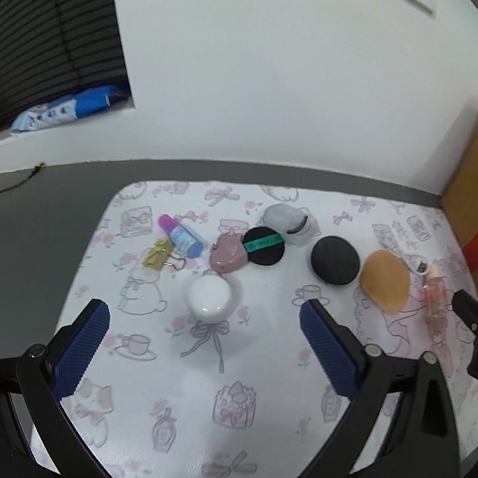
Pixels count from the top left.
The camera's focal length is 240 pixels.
Input: quick one: does the dark round puff near (335, 260) move right or left to get to the gold binder clip near (159, 254)?
Options: left | right
Output: left
Input: Quick one: the pink pouch near (228, 254) wider than 5 centimetres?
Options: Yes | No
Output: No
Input: right or left: where does the orange sponge near (385, 285) have to go to get to the purple cap near (167, 222)?
Options: left | right
Output: left
Input: For moving the purple cap near (167, 222) to the white jar near (210, 299), state the direction in the image: up or down.
Options: up | down
Output: down
Input: Which way along the image's horizontal axis does the dark round puff near (335, 260) need to go to meet the white jar near (210, 299)? Reply with left or right.
Options: left | right
Output: left
Input: What horizontal direction, left or right, takes the pink pouch near (228, 254) to the dark round puff near (335, 260) in this picture?
Options: right | left
Output: right
